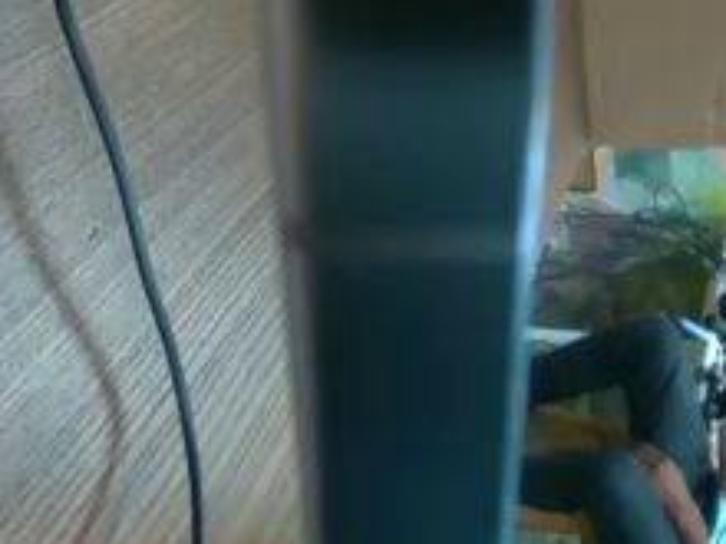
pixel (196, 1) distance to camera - 36.1 cm
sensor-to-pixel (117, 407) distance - 34.2 cm
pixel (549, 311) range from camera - 232.3 cm
